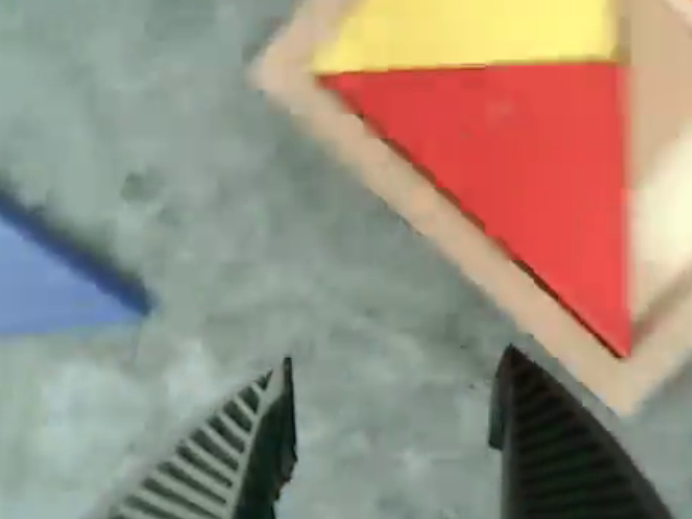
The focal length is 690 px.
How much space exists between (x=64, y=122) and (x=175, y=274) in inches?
1.81

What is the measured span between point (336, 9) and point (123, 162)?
0.064 m

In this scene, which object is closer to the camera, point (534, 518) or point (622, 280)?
point (534, 518)

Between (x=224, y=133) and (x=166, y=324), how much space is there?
5.1 centimetres

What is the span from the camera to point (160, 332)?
178 mm

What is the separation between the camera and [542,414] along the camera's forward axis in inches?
4.19

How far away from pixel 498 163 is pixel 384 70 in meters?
0.034

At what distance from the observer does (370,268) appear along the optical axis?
0.174 m

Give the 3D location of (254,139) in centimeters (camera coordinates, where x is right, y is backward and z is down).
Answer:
(-2.3, -17.3, -3.0)

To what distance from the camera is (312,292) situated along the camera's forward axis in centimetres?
17.5

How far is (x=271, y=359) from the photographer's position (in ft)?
0.582

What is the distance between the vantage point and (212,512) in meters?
0.088

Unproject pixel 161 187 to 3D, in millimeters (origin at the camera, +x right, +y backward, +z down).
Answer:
(-46, -175, -18)

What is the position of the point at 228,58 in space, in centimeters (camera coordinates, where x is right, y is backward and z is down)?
(-2.9, -17.1, -4.9)

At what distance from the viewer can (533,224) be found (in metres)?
0.162

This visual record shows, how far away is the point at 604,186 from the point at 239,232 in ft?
0.292

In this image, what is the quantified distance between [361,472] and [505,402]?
78 mm

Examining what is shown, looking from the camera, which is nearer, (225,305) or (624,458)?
(624,458)

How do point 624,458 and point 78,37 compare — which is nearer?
point 624,458

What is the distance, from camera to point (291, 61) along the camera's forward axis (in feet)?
0.531

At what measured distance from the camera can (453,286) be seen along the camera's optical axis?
0.174 m
